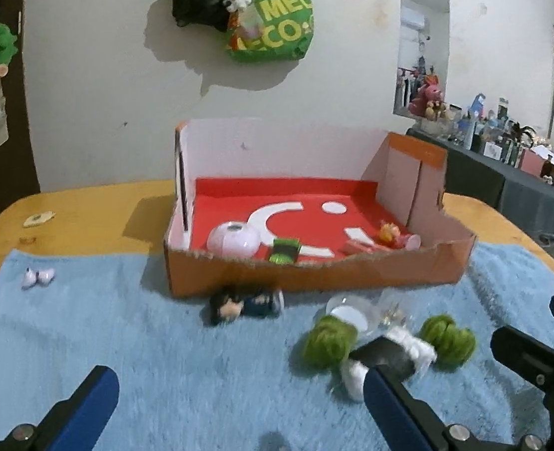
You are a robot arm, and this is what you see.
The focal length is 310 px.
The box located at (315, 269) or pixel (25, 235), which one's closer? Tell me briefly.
The box located at (315, 269) sits closer.
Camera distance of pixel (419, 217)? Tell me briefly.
Its depth is about 348 mm.
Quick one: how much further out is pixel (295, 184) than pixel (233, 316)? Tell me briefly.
Just about 212 mm.
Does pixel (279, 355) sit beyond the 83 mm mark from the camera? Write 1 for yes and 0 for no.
1
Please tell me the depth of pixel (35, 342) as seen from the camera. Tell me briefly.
159 mm, roughly.
